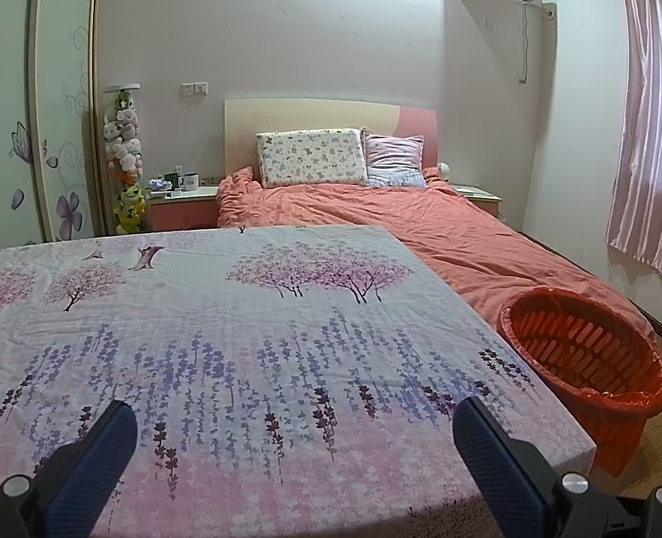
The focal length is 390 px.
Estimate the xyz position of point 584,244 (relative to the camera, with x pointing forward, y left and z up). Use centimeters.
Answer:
(249.6, -196.3, 23.2)

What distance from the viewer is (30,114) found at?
48.06 inches

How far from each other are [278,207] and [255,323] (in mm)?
1446

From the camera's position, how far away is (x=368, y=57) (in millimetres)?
2331

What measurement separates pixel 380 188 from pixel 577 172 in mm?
1681

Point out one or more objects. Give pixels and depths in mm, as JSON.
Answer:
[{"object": "floral cloth", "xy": [185, 342], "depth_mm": 352}]

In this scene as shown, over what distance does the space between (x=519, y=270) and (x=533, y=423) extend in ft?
3.67

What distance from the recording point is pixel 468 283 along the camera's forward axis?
1133 millimetres

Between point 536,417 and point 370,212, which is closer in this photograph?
point 536,417

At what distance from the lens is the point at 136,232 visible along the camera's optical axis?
2.19 m

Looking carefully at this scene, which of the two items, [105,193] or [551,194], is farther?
[551,194]

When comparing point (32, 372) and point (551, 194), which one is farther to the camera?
point (551, 194)

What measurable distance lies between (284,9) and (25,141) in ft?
5.71

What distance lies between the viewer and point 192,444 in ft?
0.78

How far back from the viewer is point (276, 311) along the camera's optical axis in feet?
1.37

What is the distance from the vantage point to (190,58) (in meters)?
2.05

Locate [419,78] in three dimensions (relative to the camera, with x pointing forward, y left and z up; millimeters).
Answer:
(2465, -650, 1364)

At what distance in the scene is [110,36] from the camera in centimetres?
182.6
